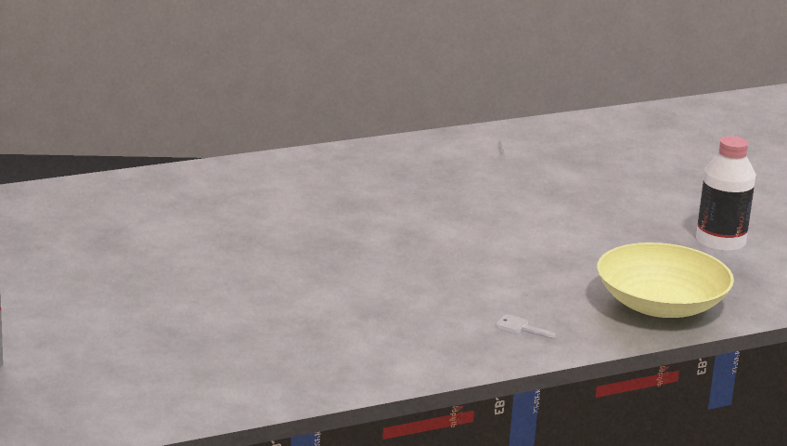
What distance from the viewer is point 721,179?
2.077m

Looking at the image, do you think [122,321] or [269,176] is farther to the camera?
[269,176]

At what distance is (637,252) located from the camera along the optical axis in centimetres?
202.7

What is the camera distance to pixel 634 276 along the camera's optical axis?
2017mm

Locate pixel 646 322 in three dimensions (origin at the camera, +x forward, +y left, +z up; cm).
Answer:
(194.5, -25.1, -9.9)

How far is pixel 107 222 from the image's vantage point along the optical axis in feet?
6.855

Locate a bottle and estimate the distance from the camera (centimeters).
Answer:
(727, 197), 208.2 centimeters

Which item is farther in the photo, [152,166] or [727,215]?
[152,166]

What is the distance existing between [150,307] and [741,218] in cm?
64.1

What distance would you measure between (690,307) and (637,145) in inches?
18.92

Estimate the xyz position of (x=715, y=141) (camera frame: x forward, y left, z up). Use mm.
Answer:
(2387, -392, 99)

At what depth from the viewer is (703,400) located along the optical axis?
5.016 ft

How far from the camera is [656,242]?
2.033 metres

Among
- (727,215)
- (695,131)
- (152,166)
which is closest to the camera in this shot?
(727,215)

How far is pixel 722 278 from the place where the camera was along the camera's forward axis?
198.6 cm

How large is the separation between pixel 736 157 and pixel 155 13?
2457mm

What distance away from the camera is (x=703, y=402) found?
1.530 m

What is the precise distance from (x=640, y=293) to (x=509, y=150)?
38.4 centimetres
